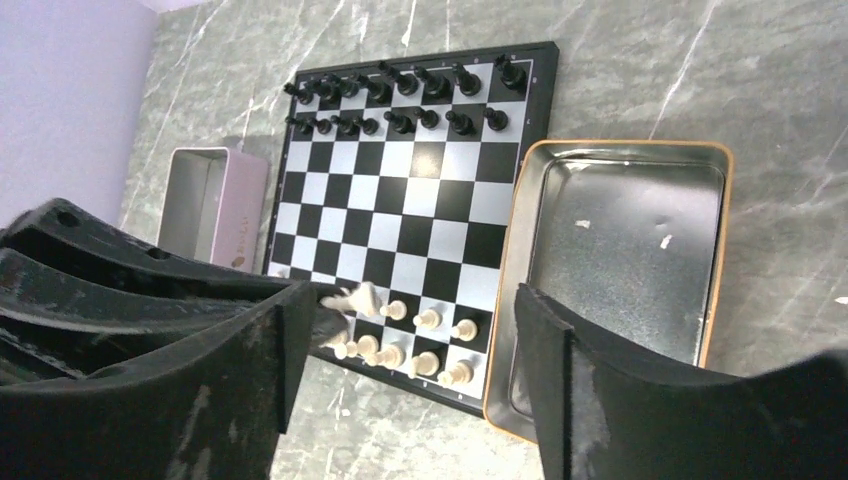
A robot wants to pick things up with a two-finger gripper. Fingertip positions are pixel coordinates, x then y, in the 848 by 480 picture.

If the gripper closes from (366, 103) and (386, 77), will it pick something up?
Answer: Yes

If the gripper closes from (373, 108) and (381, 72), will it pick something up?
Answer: Yes

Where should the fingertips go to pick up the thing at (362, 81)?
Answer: [[364, 102], [388, 78]]

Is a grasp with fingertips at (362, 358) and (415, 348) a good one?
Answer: No

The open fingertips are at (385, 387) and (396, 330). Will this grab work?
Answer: Yes

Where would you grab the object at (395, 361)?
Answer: [[385, 323], [394, 392]]

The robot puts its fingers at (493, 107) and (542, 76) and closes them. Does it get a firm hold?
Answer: No

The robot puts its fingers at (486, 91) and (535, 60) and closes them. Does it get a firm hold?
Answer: Yes

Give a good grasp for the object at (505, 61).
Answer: [[493, 93], [529, 59]]

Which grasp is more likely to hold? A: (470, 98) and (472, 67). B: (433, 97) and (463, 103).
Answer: A

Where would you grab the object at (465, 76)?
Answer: [[449, 80], [491, 87]]

